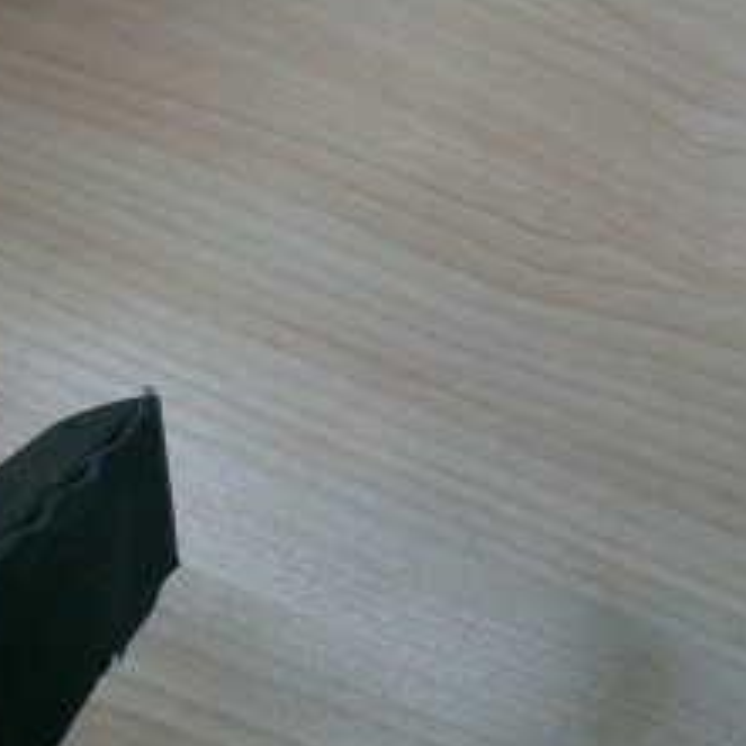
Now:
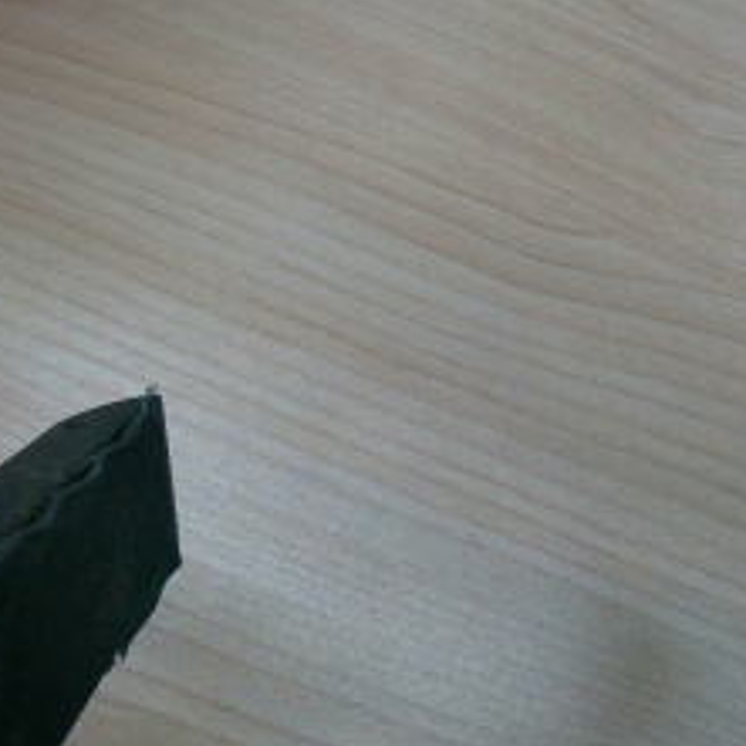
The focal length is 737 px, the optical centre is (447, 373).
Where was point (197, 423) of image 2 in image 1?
[194, 431]
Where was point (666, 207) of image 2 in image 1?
[662, 214]
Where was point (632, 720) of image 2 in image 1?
[630, 727]
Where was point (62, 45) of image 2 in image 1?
[58, 51]
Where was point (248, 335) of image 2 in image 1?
[245, 343]
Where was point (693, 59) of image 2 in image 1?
[688, 66]
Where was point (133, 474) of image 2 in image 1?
on the gripper
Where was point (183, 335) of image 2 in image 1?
[181, 343]
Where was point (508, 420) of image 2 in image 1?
[505, 427]
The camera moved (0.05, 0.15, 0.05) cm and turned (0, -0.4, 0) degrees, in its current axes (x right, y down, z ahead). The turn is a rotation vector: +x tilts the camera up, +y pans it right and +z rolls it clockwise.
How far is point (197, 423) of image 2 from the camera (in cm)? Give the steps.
Same point in image 1: (194, 431)
Lens distortion: small
Without the rotation = (194, 431) rotated by (0, 0.4, 0) degrees = (200, 431)
Shift in y = 431 - 423 = 8 px, too small to triangulate
Depth by eye ≈ 14.0 cm
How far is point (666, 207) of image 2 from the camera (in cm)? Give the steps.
Same point in image 1: (662, 214)
Lens distortion: small
Without the rotation = (662, 214) rotated by (0, 0.4, 0) degrees = (668, 214)
Shift in y = 214 - 207 = 7 px, too small to triangulate
Depth by eye ≈ 18.2 cm
